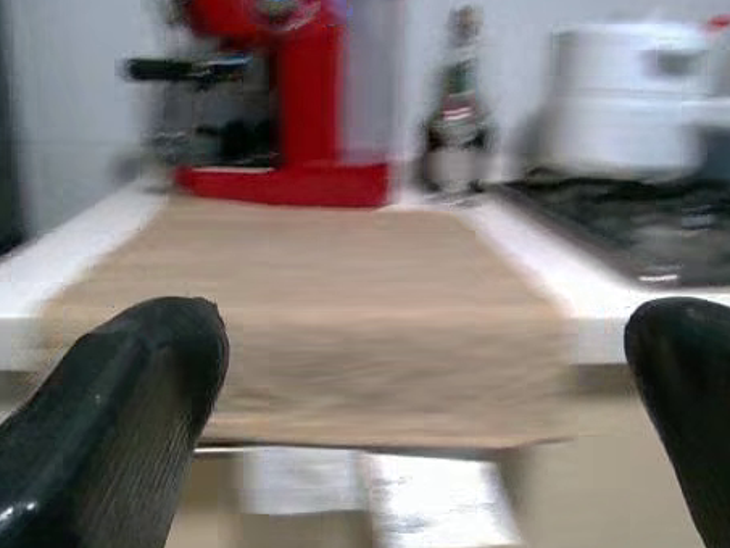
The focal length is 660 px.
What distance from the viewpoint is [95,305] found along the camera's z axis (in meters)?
0.402

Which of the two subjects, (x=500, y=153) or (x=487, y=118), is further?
(x=500, y=153)

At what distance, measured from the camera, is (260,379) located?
0.383m

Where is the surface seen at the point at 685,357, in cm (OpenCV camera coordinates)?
(4.2, 1.1, 8.6)

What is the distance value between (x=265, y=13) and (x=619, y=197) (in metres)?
0.451

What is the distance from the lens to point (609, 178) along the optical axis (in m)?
0.774

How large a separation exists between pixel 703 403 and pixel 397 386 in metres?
0.314

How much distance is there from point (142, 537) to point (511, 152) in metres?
0.943

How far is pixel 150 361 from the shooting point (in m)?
0.075

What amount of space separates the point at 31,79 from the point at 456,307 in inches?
28.48

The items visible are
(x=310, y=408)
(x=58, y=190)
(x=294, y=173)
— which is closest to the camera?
(x=310, y=408)

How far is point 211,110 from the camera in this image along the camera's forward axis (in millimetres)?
889

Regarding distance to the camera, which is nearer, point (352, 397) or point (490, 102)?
point (352, 397)

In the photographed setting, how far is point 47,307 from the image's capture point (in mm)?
396

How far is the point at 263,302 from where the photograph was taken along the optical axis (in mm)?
422

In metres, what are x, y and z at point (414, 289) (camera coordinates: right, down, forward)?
(0.035, 0.011, 0.457)

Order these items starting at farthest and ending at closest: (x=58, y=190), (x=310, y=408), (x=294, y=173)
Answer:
(x=58, y=190) → (x=294, y=173) → (x=310, y=408)

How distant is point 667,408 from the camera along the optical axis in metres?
0.092

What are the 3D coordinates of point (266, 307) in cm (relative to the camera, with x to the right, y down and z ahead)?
(-6.1, 2.1, 41.2)

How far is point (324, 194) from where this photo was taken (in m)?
0.744

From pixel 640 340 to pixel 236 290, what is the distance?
1.197 feet

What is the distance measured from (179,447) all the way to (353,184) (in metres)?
0.668
